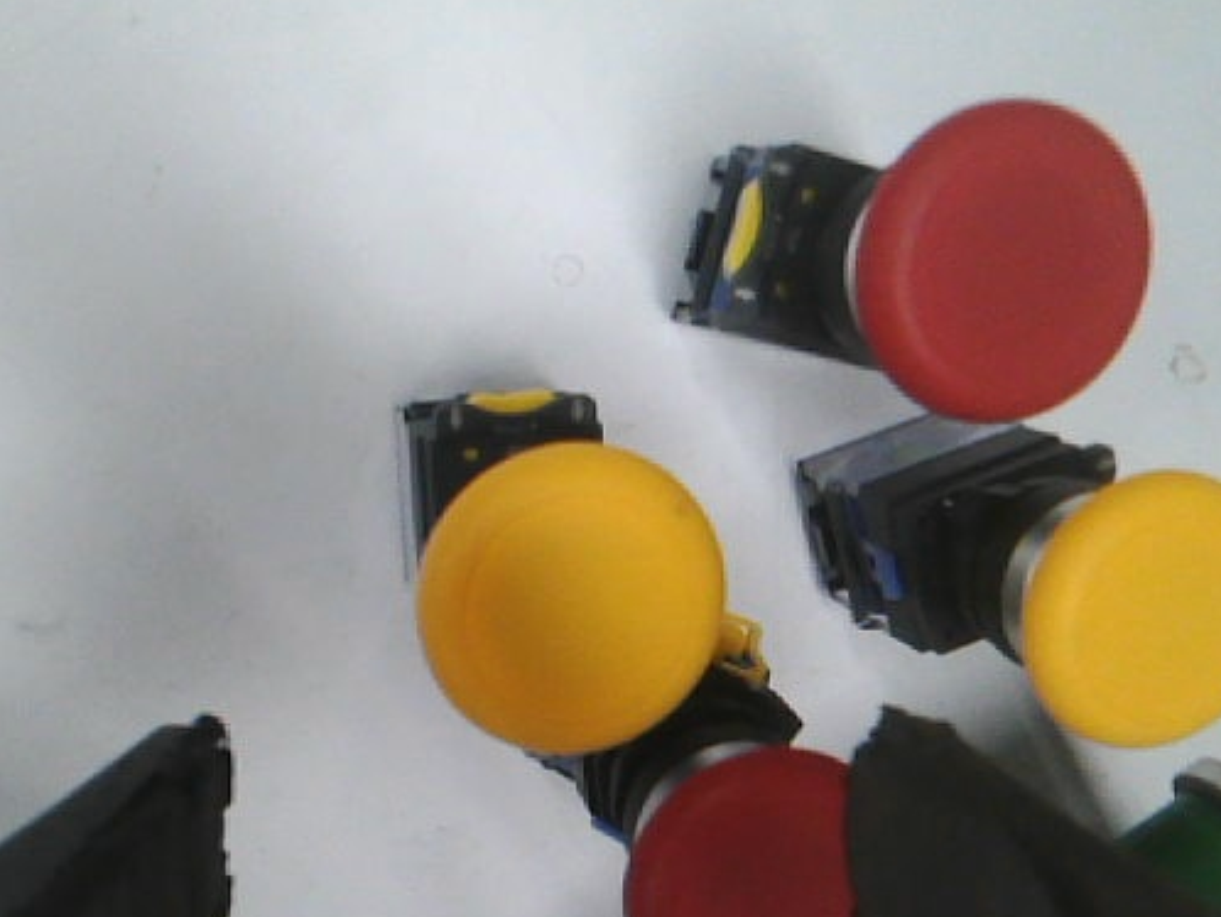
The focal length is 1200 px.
Could you tell me the width of the red button near x=1004, y=236 in m? Roughly is fine. Digits only.
0.04
depth from camera for the red button near x=1004, y=236
(in m) Roughly is fine. Digits only.
0.14
camera to the yellow button near x=1158, y=587 distance pls
(in m) Roughly is fine. Digits only.
0.16
